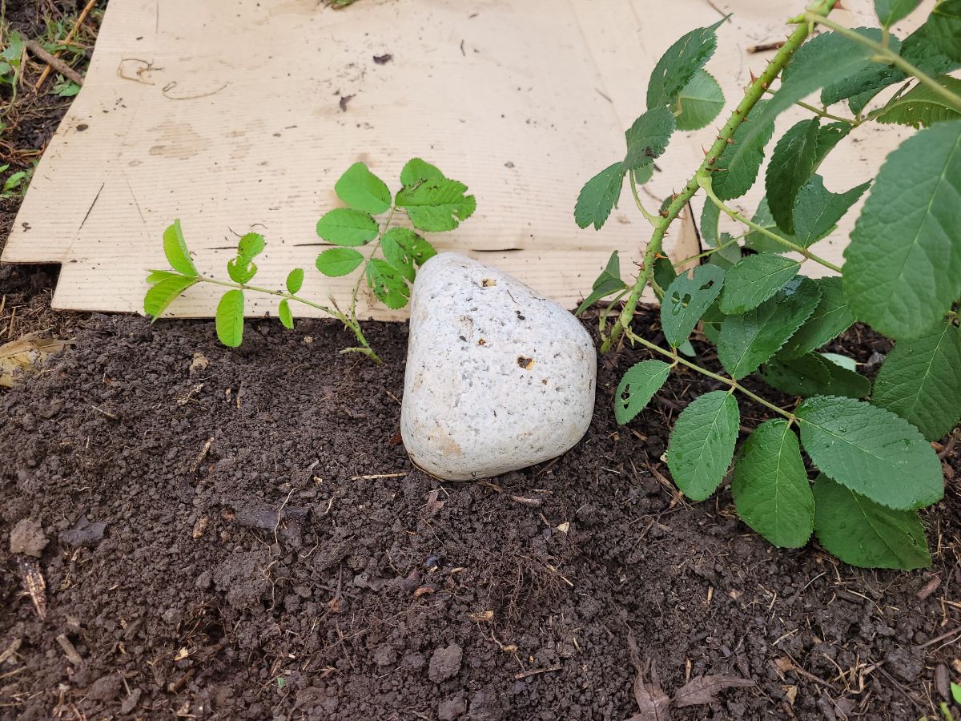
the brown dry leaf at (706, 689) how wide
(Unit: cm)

1.1cm.

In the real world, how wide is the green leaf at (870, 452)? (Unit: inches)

1.3in.

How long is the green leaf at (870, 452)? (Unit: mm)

66mm.

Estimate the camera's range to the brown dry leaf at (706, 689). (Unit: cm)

36.6cm.

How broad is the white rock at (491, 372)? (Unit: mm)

85mm.

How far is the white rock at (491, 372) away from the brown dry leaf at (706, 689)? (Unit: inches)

6.2in.

